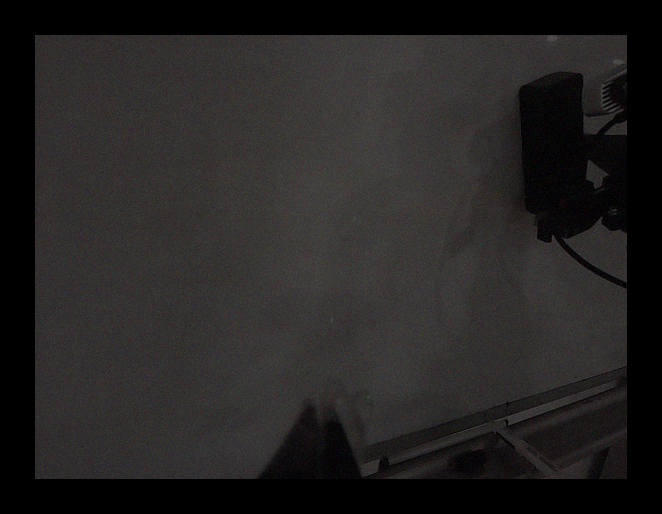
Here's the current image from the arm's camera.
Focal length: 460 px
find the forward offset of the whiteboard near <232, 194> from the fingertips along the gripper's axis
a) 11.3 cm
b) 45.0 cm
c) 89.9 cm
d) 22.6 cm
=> a) 11.3 cm
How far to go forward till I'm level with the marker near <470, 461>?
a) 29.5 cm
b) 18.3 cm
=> b) 18.3 cm
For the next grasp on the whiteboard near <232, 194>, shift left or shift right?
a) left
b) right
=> a) left
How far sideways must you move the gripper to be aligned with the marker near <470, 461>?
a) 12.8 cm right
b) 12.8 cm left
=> a) 12.8 cm right
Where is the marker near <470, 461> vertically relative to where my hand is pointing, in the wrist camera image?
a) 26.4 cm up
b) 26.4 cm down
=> b) 26.4 cm down
